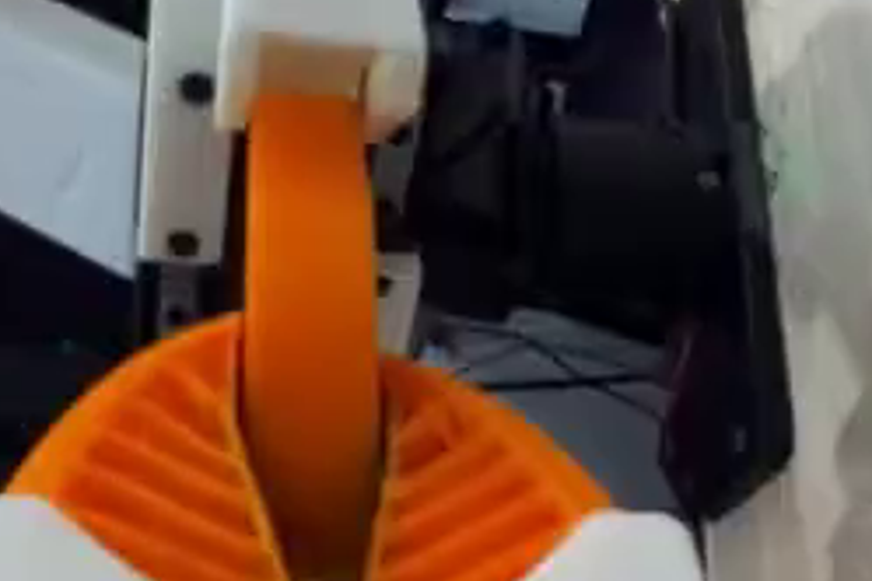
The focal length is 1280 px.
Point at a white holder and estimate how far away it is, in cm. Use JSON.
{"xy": [309, 8], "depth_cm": 21.1}
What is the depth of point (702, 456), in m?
0.423
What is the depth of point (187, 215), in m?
0.278
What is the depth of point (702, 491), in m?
0.422
